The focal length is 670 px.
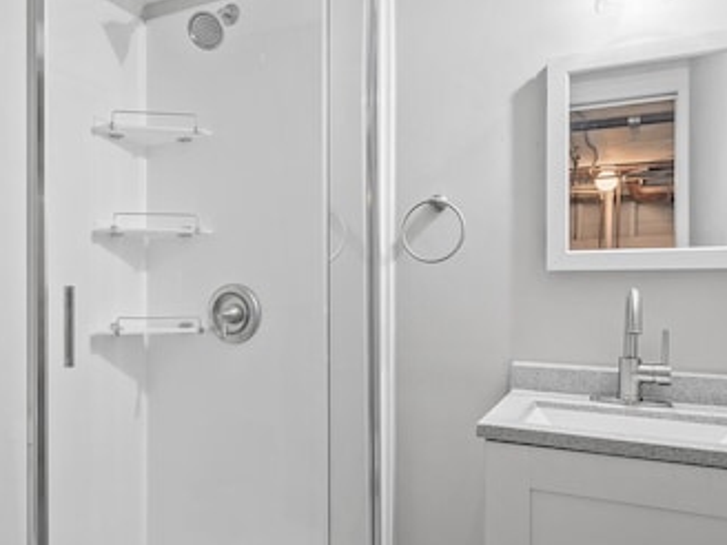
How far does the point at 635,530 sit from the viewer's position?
1377 millimetres

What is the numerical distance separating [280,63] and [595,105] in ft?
2.63

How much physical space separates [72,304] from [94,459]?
0.48 metres

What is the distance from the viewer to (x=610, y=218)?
72.1 inches

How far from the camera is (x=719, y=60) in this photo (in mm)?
1766

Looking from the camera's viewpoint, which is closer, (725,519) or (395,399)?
(725,519)

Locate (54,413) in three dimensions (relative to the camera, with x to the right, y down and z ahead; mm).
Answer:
(-773, 353, 1566)

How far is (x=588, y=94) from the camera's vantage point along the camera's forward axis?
1.86 metres

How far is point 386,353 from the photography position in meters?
1.97

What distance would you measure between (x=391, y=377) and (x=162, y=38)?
115 cm

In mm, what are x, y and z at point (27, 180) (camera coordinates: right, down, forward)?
(-738, -205, 1379)

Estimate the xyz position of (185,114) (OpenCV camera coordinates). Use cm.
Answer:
(-49, -43, 179)

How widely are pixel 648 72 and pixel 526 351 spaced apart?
0.75 metres

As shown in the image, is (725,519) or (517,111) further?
(517,111)

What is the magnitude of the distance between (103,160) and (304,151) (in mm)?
535

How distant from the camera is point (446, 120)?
6.50 feet

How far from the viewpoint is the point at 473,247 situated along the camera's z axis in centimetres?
196

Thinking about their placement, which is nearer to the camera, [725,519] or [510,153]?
[725,519]

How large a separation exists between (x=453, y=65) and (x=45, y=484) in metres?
1.52

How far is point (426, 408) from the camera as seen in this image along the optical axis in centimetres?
197

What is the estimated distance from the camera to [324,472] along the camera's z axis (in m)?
1.76
